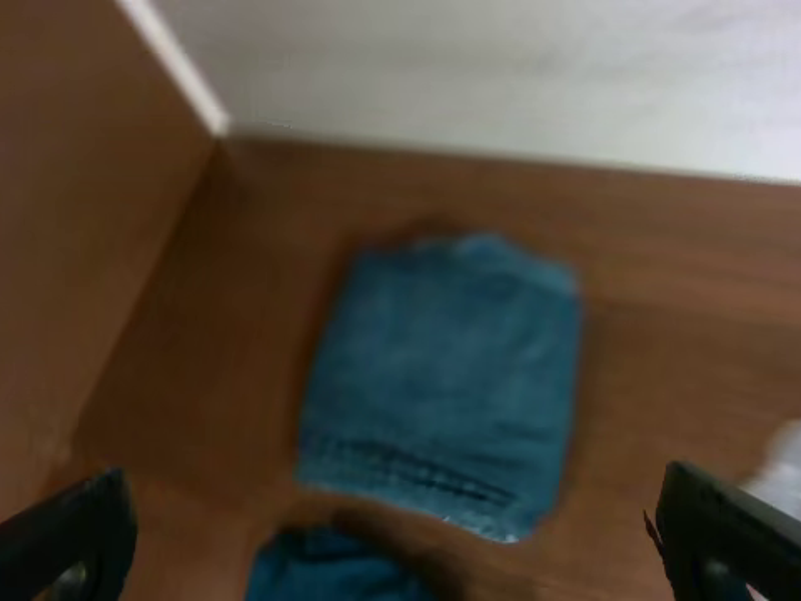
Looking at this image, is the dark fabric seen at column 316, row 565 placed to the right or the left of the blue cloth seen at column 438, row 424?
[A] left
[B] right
[A] left
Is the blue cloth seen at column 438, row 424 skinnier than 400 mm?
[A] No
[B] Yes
[B] Yes
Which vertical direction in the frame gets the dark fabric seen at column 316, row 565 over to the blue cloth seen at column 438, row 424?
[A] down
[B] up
[B] up
